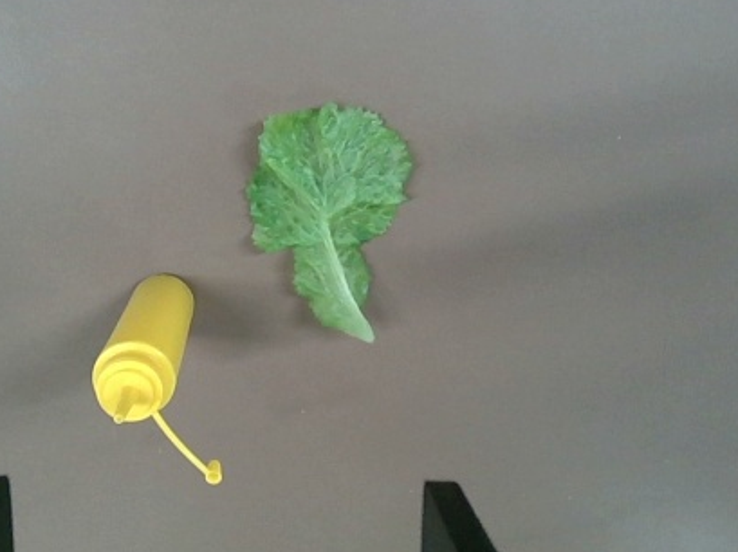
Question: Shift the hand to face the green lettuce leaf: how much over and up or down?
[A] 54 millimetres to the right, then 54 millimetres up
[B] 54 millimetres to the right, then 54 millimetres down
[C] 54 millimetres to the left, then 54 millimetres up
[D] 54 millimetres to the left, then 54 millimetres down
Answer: A

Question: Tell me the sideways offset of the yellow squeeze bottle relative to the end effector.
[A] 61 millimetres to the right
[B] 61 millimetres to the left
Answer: B

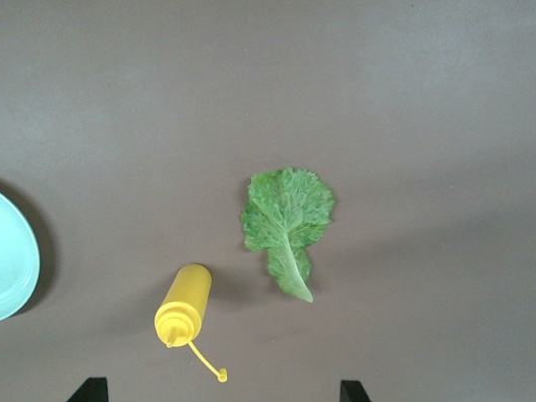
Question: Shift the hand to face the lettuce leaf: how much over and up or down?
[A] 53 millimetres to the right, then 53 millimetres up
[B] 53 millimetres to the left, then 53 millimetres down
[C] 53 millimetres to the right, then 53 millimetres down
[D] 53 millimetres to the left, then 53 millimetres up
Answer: A

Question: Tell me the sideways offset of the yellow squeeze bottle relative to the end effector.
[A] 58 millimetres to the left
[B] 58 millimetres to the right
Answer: A

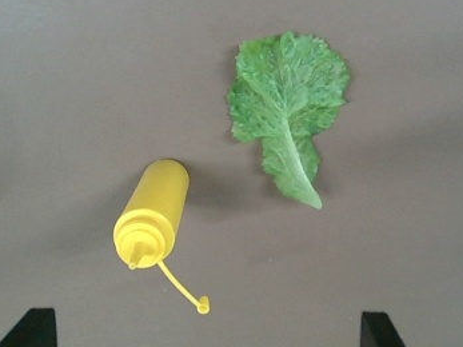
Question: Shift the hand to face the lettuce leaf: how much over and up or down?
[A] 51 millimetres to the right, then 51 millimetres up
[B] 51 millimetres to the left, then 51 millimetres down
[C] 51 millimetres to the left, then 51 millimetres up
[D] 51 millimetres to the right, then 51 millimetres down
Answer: A

